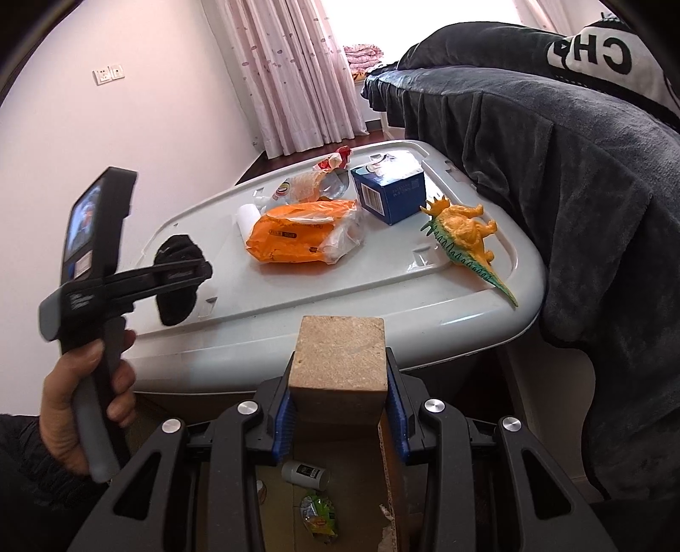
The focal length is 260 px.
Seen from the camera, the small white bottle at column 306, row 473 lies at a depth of 373mm.
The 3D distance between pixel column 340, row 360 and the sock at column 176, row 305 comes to 172mm.
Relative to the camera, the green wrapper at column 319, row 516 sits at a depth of 318mm.
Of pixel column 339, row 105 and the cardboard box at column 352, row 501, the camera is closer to the cardboard box at column 352, row 501.
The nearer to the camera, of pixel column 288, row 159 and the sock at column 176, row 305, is the sock at column 176, row 305.
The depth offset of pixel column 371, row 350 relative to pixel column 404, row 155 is -303mm.
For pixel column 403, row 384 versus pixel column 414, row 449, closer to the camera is pixel column 414, row 449.
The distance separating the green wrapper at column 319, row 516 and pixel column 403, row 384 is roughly 410mm.
